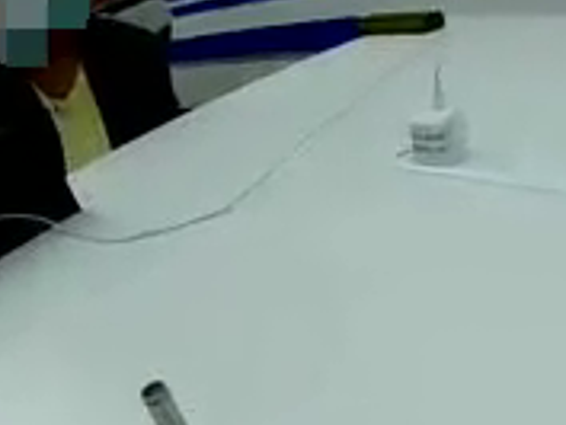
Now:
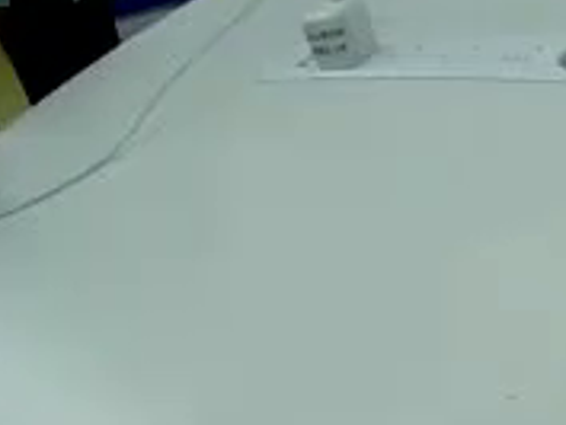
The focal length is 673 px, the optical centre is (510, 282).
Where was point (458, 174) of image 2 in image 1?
[541, 262]
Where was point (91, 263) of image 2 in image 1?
[229, 292]
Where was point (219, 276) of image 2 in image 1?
[355, 315]
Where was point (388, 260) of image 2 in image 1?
[492, 317]
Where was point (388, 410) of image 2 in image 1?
[500, 411]
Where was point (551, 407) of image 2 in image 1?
out of view
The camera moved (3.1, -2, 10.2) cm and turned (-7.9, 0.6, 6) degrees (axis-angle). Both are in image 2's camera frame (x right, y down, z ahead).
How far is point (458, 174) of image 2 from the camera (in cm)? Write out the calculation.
Match in image 1: (541, 262)
Lens distortion: small
With the camera's turn undone = (541, 262) rotated by (7.9, -0.6, -6) degrees = (527, 166)
Disparity in x = 527 − 458 = 69 px
Pixels from centre = 527 − 510 = 17 px
Depth = (focal length × move right − pixels from centre × move ahead) ÷ disparity = (673 × 3.1 − 17 × 10.2) ÷ 69 = (2086.3 − 173.4) ÷ 69 = 1912.9 ÷ 69 = 27.7 cm
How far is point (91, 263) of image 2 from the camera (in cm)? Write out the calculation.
Match in image 1: (229, 292)
Lens distortion: too large to triangulate
Depth by eye ≈ 29.8 cm
